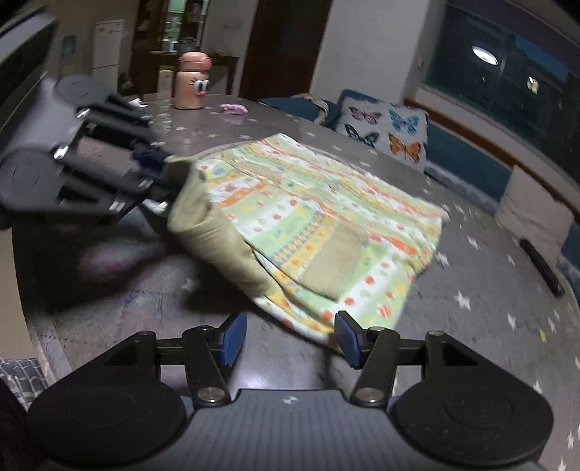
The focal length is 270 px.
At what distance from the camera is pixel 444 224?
1.224 ft

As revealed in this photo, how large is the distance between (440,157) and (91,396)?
1.940 m

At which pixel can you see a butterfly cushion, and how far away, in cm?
[384, 130], 146.9 cm

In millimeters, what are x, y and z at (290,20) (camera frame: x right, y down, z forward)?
(10, -2245, 1917)

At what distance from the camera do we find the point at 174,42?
3.176 meters

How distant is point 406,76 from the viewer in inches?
60.74

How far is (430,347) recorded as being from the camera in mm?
76

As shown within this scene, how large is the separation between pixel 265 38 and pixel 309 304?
2.915 meters

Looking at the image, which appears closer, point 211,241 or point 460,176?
point 211,241

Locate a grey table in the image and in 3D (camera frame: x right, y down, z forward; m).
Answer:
(489, 290), at (0.252, 0.049, 0.269)

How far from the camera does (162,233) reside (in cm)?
22.6

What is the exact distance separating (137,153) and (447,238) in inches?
15.00

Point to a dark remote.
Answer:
[542,266]

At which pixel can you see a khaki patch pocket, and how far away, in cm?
[334,265], 22.9 cm

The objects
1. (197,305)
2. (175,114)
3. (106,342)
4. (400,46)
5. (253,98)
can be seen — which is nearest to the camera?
(106,342)

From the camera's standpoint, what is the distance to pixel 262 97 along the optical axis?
245.6 cm

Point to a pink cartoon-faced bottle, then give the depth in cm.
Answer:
(190, 82), 51.8 cm

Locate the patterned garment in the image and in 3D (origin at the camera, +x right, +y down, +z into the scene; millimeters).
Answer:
[319,217], at (31, -35, 280)

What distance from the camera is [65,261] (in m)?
0.173

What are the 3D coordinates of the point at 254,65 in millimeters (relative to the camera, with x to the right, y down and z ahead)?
(-357, -1905, 2278)

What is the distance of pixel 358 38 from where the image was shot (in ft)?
5.160

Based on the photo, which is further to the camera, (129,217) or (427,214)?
(427,214)

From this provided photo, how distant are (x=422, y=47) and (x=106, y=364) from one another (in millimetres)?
2431
